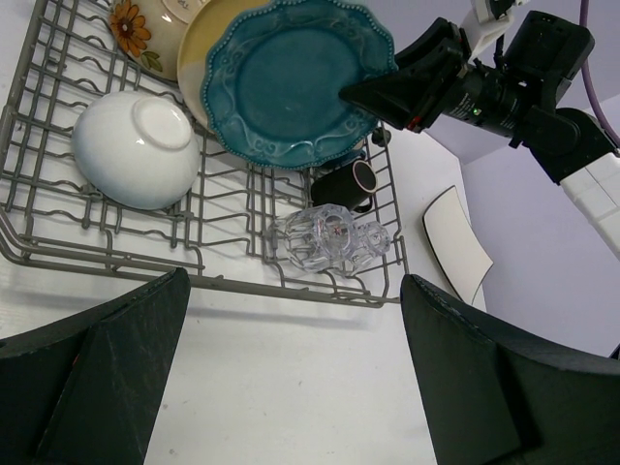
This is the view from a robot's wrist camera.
Seen in this image, does the gripper lie left or right of the teal scalloped plate at pixel (x=292, y=81)?
Answer: right
Hey, the gripper's getting a bit close to the orange flower — which way should it scoot sideways to back off?
Answer: right
Assuming the gripper does not move, does the white bowl at pixel (x=137, y=147) need to slide leftward to line up with it? Write 1 for yes and 0 for no.
Answer: 0
Assuming the white bowl at pixel (x=137, y=147) stays put, should the orange flower be carried down or up in the picture to reach it?
Answer: down
